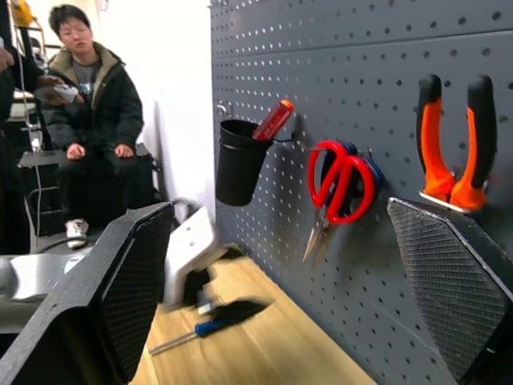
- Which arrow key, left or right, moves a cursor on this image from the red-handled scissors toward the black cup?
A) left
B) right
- A) left
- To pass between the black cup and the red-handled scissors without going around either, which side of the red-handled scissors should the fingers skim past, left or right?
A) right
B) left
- B) left
